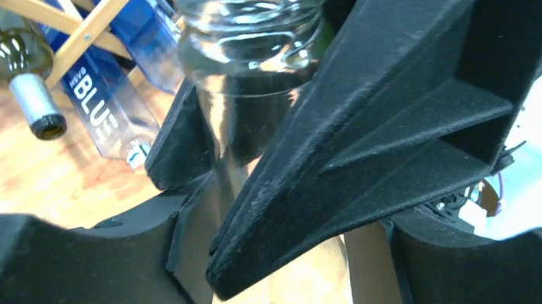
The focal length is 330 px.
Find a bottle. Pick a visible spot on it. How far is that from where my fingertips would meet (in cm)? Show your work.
Where the fingertips would meet: pixel (284, 165), depth ≈ 14.9 cm
Bottle: pixel (121, 124), depth ≈ 38.8 cm
Forward = object depth - fingertip depth = 38.8 - 14.9 = 23.9 cm
Right of the fingertips ≈ -19.4 cm
Down from the fingertips ≈ -1.8 cm
Total distance = √(forward² + right² + down²) = √(23.9² + (-19.4)² + (-1.8)²) = 30.8 cm
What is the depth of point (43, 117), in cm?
30.2
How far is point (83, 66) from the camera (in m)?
0.424
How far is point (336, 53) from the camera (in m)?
0.062
